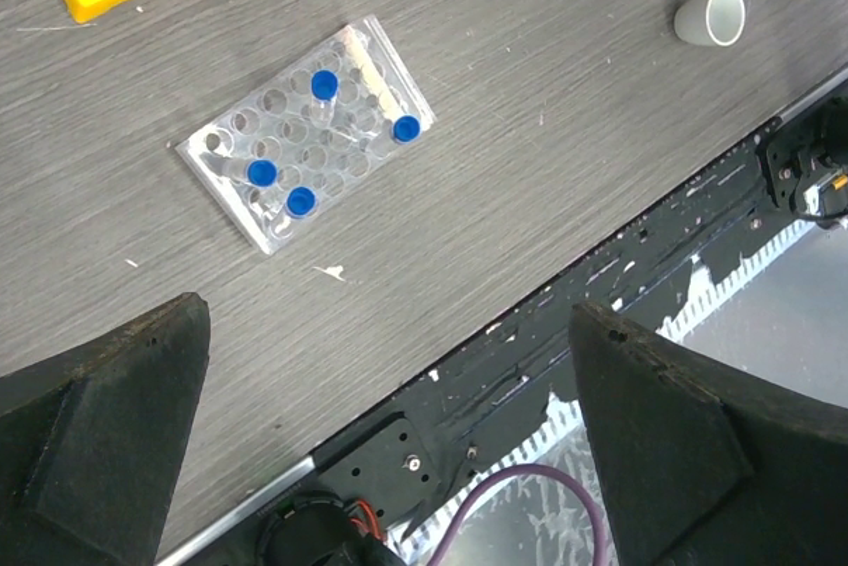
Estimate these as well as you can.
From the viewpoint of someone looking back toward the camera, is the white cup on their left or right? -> left
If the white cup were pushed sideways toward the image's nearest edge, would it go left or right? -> right
